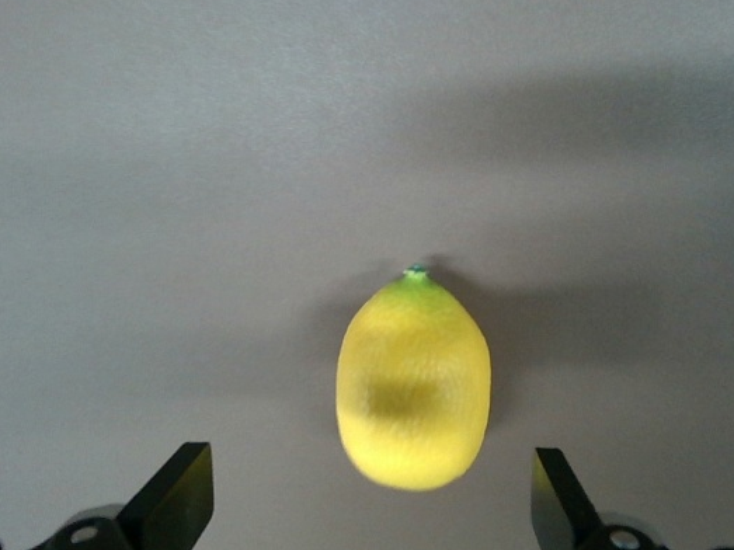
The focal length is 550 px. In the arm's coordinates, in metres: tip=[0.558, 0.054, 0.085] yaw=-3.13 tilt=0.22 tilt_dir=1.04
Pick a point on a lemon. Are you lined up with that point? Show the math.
Lemon: pixel (413, 364)
Going straight down, the gripper lands at: (387, 421)
Error right in the image ≈ 0.009 m
Error up in the image ≈ 0.020 m
Image right, in the arm's axes = (cos(yaw), sin(yaw)) = (cos(-3.13), sin(-3.13)) = (-1.000, -0.012)
Image up, in the arm's axes = (-sin(yaw), cos(yaw)) = (0.012, -1.000)
Move = error right * image right + error up * image up = 0.009 * (-1.000, -0.012) + 0.020 * (0.012, -1.000) = (-0.009, -0.020) m
New position = tip + move = (0.558, 0.054) + (-0.009, -0.020) = (0.549, 0.034) m
Length of the move = sqrt((-0.009)^2 + (-0.020)^2) = 0.022 m
Lined up (within 0.02 m)? 0.022 >= 0.02, so no
